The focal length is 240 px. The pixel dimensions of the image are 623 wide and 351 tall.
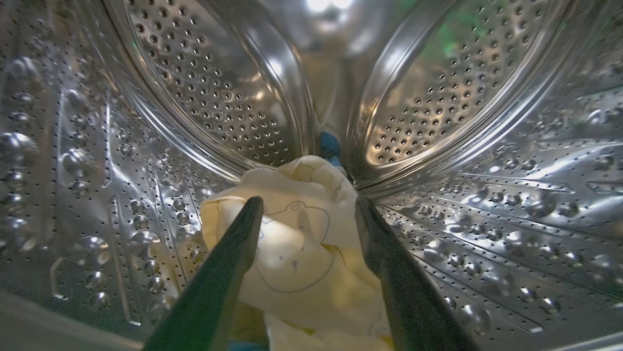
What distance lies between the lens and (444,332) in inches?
1.61

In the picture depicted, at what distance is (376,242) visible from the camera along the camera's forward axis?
2.40 inches

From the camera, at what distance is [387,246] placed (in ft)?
0.192

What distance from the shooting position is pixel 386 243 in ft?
0.195

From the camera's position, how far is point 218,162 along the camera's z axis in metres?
0.292

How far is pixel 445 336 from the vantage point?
0.041 m
